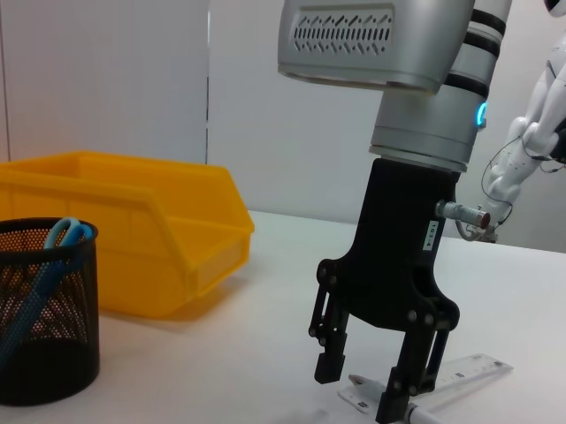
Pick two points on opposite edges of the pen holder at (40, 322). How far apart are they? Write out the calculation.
True size ≈ 12.9 cm
Opposite edges: (49, 217), (49, 402)
Size in the image = 402 - 217 = 185 px
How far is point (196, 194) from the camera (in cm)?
56.2
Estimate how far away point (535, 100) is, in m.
2.018
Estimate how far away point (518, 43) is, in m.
2.241
